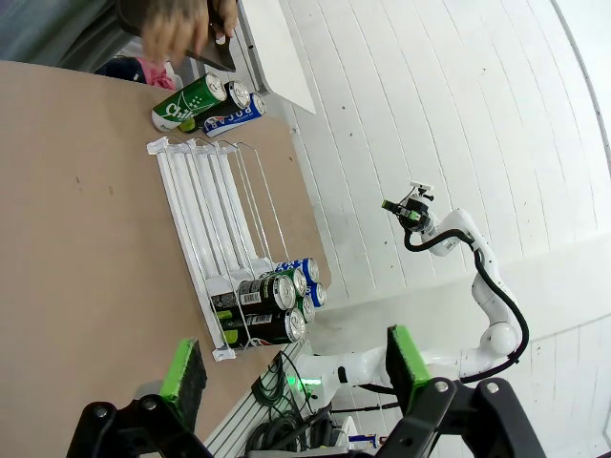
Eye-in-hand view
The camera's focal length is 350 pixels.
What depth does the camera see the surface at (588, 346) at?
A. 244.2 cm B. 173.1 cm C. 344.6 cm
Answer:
B
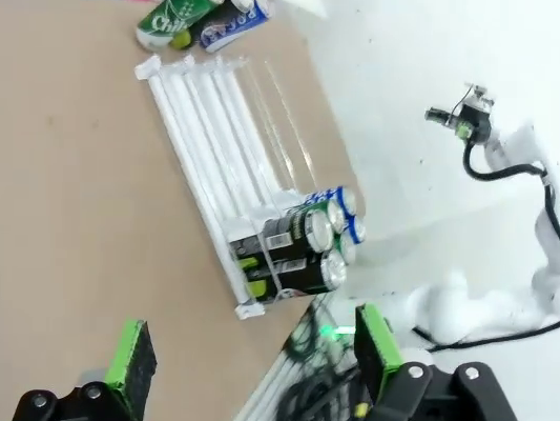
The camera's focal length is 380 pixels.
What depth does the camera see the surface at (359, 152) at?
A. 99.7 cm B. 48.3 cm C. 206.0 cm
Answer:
C
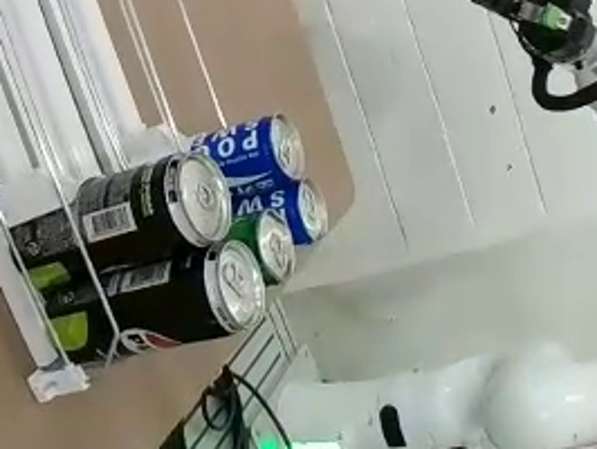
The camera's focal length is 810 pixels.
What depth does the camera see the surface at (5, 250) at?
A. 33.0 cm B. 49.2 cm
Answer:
B
